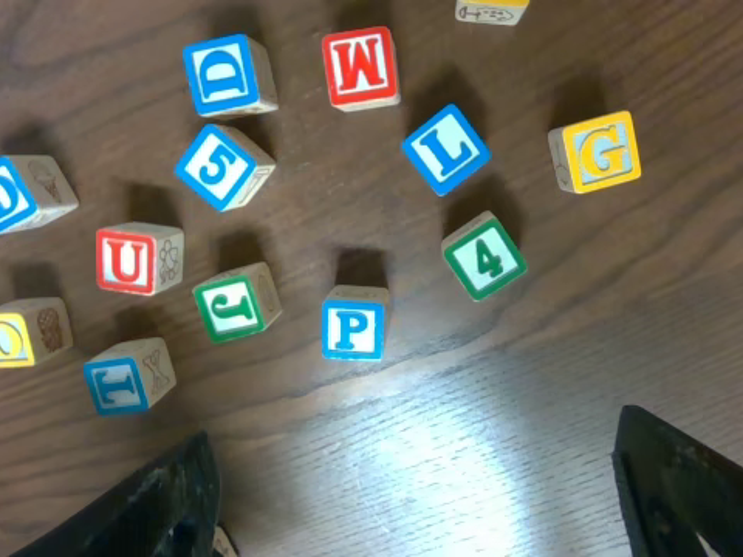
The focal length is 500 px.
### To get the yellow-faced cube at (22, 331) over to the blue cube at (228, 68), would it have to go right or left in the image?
Right

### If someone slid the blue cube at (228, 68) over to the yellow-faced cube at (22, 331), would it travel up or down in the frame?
Down

